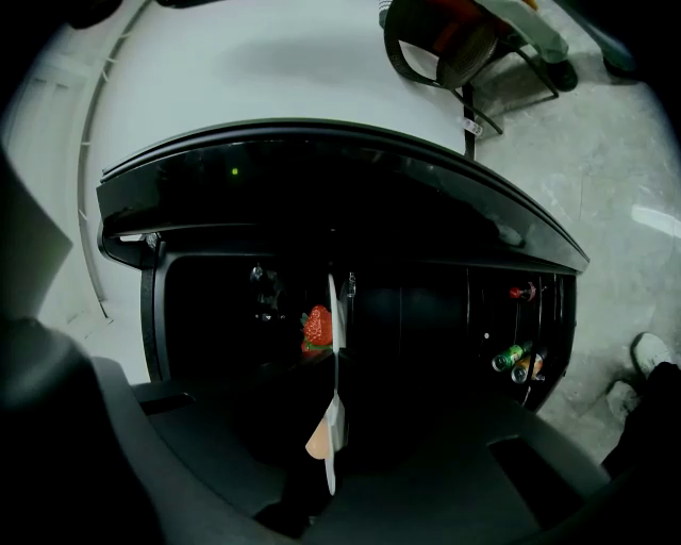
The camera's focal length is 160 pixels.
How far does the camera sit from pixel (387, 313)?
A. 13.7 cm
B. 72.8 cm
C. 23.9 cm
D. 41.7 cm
D
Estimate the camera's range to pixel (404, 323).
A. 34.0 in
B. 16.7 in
B
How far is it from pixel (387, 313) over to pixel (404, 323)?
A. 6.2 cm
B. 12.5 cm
A
